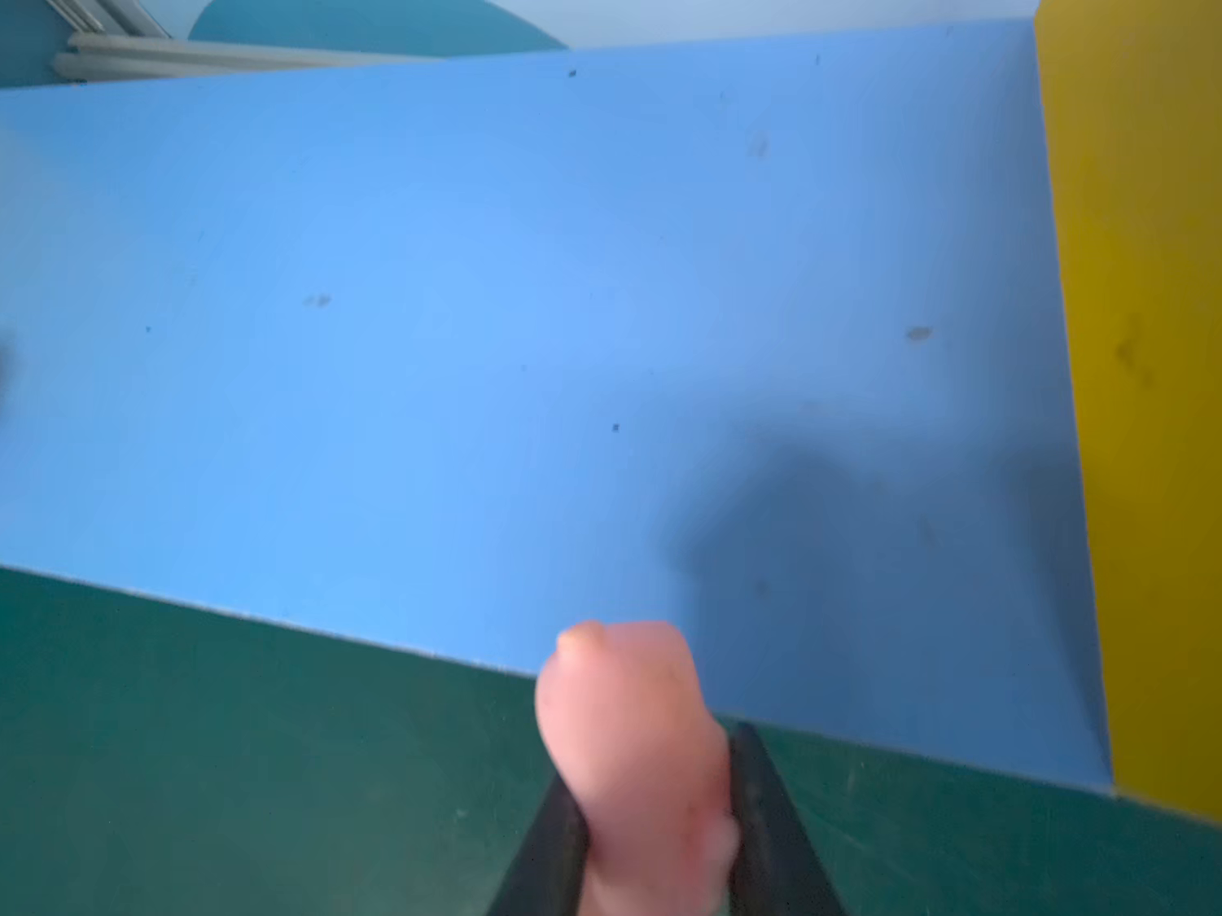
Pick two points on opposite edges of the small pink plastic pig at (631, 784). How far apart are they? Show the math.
Real size ≈ 2.5 cm
Endpoints: (572, 794), (730, 768)
Size in the image = √((730 − 572)² + (794 − 768)²) = 160 px
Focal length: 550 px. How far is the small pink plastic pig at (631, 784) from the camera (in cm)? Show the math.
Depth = focal length × real size ÷ size in the image = 550 × 2.5 ÷ 160 = 8.6 cm
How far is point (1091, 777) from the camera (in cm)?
10.5
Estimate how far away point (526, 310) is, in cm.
16.6
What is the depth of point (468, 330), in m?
0.168
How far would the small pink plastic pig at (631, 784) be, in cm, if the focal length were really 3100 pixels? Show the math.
Depth = focal length × real size ÷ size in the image = 3100 × 2.5 ÷ 160 = 48.4 cm
